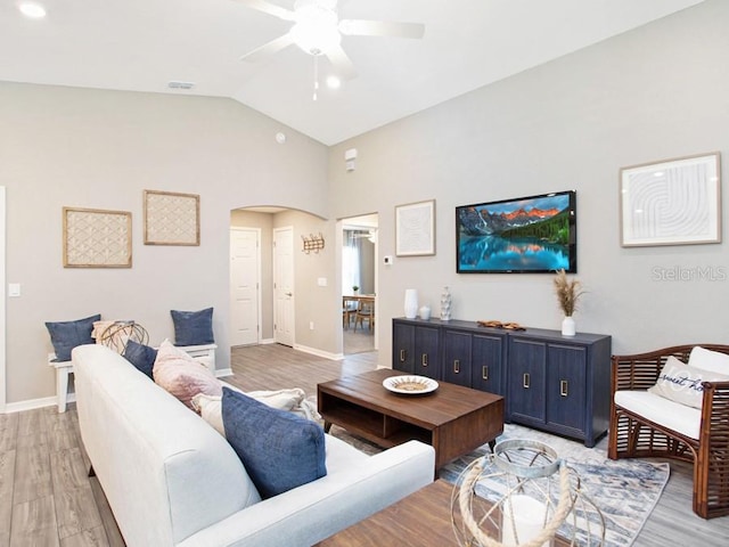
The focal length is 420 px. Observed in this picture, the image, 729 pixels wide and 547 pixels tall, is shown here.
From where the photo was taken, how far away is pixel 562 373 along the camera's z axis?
3301mm

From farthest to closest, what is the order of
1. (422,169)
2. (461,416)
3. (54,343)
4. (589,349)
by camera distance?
1. (422,169)
2. (54,343)
3. (589,349)
4. (461,416)

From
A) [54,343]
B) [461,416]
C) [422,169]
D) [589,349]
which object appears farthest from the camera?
[422,169]

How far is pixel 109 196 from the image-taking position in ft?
15.0

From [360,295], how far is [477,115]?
533 cm

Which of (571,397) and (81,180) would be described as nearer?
(571,397)

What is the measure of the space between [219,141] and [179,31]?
1.76 metres

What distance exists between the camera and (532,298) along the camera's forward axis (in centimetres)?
399

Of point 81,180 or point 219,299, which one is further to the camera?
point 219,299

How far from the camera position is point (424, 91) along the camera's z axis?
461 centimetres

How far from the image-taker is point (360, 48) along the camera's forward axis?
405 centimetres

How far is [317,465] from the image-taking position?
138 cm

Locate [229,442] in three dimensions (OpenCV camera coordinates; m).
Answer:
(-0.48, 0.60, 1.49)

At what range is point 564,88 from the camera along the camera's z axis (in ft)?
12.3

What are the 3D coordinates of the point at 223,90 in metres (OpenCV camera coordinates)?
(-1.69, -2.19, 5.01)

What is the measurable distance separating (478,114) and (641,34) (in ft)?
4.91

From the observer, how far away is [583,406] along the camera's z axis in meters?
3.17

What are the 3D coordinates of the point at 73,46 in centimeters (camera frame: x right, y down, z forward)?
(-253, -198, 363)

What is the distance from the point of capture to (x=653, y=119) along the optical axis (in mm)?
3246

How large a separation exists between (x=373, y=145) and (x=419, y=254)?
5.58ft

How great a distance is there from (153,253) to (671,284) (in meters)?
5.08

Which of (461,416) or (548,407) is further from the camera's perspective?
(548,407)

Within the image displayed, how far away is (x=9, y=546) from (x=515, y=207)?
14.1ft
